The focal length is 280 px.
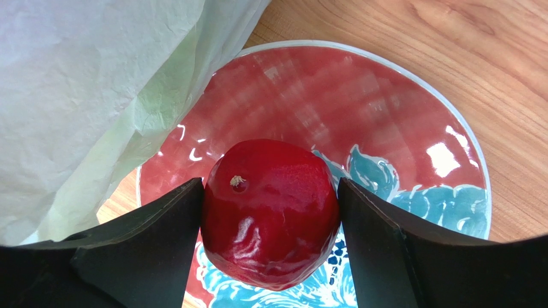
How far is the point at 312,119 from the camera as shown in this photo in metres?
0.16

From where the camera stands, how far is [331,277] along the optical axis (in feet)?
0.66

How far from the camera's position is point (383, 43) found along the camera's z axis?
0.15m

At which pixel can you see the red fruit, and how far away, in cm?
(273,234), 11.5 cm

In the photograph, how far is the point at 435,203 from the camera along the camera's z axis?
0.532 ft

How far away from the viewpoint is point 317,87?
0.494 feet

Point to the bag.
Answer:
(96,90)

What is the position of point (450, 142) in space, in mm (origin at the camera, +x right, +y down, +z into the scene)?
(94, -5, 143)

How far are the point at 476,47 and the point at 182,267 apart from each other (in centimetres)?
18.4

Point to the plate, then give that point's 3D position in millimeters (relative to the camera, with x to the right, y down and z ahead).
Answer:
(386, 122), at (64, -17, 152)

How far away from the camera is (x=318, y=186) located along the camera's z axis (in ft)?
0.41

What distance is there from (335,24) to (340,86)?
3.8 centimetres

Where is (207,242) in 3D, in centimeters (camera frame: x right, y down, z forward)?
(-2.9, 4.1, 12.7)

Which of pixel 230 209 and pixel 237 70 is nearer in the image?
pixel 230 209

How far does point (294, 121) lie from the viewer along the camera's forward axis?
16.6 centimetres

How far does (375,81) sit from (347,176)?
61 millimetres

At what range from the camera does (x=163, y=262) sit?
95 mm

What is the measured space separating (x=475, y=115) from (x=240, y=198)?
0.473ft

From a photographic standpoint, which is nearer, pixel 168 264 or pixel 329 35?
pixel 168 264

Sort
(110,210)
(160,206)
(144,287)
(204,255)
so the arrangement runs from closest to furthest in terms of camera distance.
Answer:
1. (144,287)
2. (160,206)
3. (204,255)
4. (110,210)
